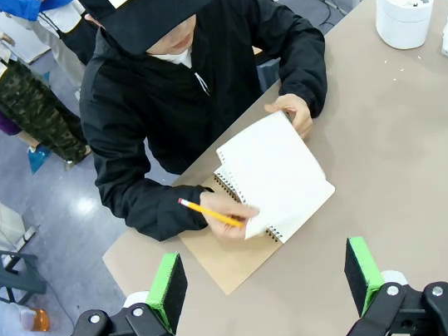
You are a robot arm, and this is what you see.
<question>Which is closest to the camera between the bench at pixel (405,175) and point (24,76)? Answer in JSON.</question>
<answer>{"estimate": "bench at pixel (405,175)"}</answer>
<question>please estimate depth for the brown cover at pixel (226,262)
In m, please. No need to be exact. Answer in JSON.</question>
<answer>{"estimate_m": 0.55}</answer>
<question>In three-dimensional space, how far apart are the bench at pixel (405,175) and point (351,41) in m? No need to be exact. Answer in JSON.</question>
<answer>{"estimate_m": 0.38}</answer>
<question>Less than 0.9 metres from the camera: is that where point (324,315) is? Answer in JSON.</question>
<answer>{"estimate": true}</answer>
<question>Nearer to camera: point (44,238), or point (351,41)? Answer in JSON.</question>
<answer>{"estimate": "point (351,41)"}</answer>
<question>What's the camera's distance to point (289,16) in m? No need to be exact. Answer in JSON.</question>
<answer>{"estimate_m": 0.65}</answer>
